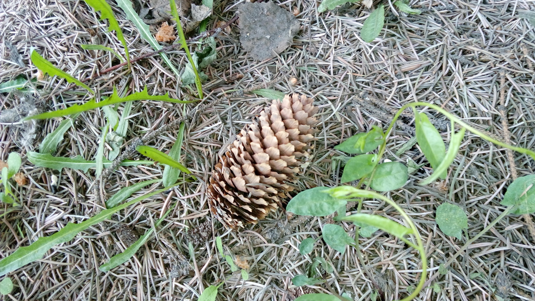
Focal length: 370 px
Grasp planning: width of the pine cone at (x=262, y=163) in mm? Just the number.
45

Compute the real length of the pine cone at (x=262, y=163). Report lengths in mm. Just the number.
90

